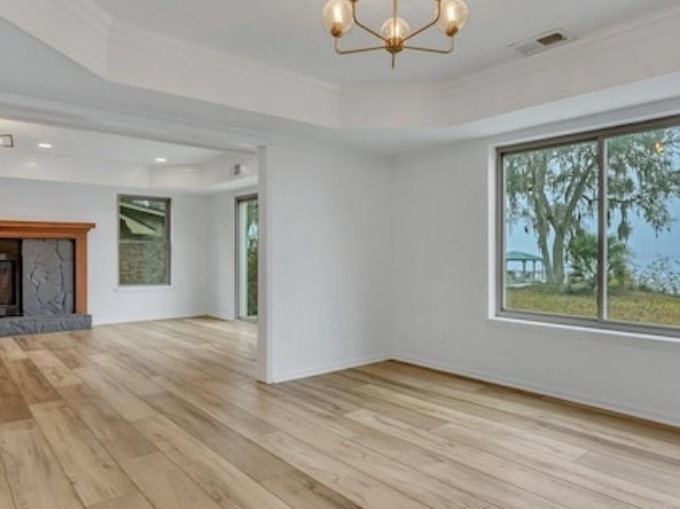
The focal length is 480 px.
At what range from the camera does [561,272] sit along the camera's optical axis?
13.8 feet

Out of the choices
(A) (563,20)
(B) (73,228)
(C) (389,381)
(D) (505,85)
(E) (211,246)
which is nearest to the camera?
(A) (563,20)

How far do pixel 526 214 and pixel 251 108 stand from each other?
270cm

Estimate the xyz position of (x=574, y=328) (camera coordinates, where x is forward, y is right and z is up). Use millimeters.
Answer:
(3968, 2012, -634)

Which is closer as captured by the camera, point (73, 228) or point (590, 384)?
point (590, 384)

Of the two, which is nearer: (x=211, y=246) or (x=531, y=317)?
(x=531, y=317)

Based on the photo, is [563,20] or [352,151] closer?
[563,20]

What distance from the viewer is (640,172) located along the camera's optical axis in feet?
12.1

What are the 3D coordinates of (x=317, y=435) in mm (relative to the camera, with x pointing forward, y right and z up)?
(3269, -148, -1251)

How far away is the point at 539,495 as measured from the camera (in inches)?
95.0

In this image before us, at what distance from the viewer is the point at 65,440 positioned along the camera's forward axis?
3.21 metres

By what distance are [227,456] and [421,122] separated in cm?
309

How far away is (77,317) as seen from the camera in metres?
7.72

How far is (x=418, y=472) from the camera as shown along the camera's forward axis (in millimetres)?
2691

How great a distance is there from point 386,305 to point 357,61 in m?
2.87

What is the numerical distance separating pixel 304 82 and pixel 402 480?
3156mm

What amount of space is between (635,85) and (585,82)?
313 millimetres

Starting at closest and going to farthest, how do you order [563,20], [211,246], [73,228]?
[563,20] → [73,228] → [211,246]

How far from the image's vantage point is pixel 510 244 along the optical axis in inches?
182

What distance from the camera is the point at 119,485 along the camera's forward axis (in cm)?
259

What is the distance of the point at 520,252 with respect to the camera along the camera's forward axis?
14.9 feet

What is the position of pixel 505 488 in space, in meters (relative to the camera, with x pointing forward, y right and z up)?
(2.49, 0.89, -1.26)

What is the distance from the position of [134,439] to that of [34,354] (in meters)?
3.57
